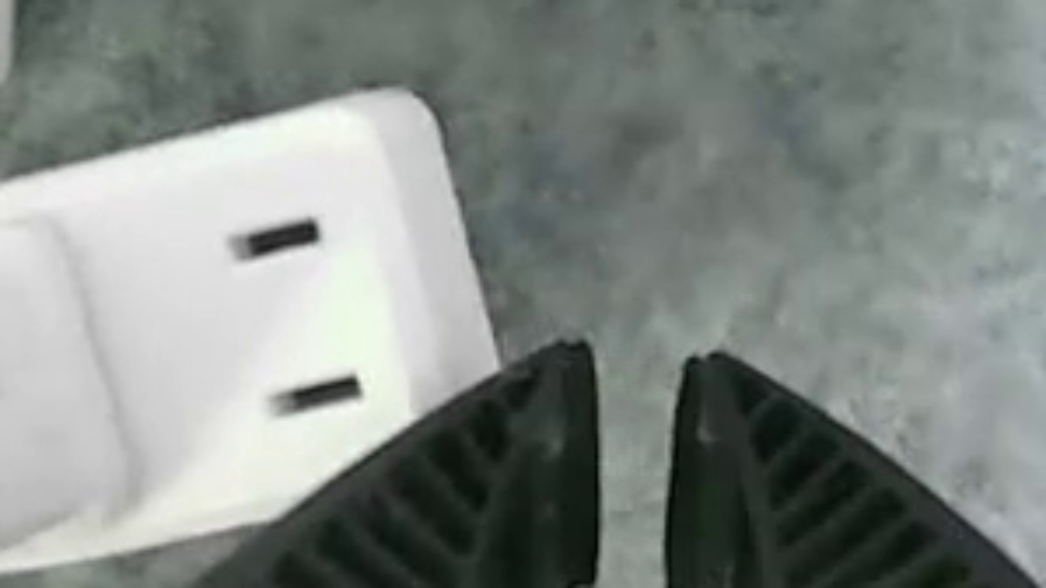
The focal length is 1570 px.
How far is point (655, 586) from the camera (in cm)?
14.2
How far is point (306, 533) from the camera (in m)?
0.099
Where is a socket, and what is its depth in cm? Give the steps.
Location: (278, 271)
Edges: (97, 162), (190, 536)
Apparent size = √((190 - 97)² + (536 - 162)²) = 385 px
Real size ≈ 2.9 cm
Distance = focal length × real size / apparent size = 1570 × 2.9 / 385 = 11.8 cm
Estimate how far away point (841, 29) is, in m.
0.139
